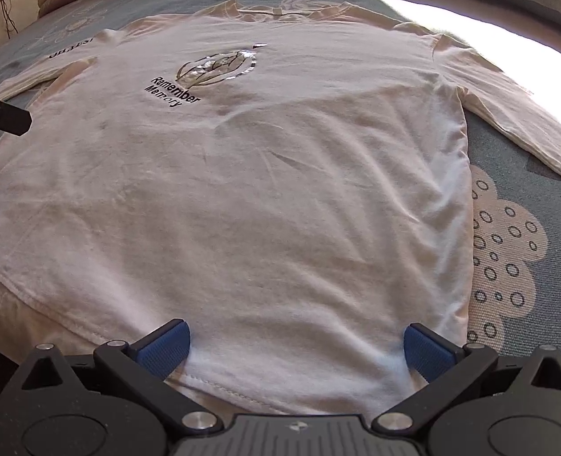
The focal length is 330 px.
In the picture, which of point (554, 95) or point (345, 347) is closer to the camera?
point (345, 347)

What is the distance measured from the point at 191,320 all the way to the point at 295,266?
0.189 ft

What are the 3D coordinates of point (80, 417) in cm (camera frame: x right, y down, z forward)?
(-4.1, 3.7, 4.9)

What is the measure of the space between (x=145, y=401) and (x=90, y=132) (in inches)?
10.53

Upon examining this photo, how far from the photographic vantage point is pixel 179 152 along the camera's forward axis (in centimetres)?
22.0

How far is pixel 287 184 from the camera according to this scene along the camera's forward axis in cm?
19.6

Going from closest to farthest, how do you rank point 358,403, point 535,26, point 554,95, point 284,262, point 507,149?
1. point 358,403
2. point 284,262
3. point 507,149
4. point 554,95
5. point 535,26

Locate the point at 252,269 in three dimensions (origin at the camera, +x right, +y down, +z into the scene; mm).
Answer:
(-14, 21, 166)

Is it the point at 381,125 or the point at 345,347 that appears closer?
the point at 345,347

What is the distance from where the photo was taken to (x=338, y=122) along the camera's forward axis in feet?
0.748

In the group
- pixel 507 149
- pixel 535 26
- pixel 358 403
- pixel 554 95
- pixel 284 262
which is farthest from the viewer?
pixel 535 26

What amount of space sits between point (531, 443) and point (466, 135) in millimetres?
226

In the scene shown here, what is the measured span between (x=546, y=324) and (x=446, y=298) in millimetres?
65

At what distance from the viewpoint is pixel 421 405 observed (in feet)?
0.189

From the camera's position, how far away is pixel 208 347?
5.62 inches

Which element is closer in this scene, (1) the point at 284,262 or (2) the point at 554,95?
(1) the point at 284,262

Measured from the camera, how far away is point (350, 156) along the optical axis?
207 millimetres

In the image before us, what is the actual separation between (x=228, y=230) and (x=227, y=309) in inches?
1.80

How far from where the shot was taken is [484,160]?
0.204 meters

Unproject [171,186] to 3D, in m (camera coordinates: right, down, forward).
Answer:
(-0.068, -0.026, 0.201)

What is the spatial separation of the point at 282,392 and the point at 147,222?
4.84 inches

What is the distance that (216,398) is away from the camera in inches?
4.96

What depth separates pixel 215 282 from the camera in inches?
6.44
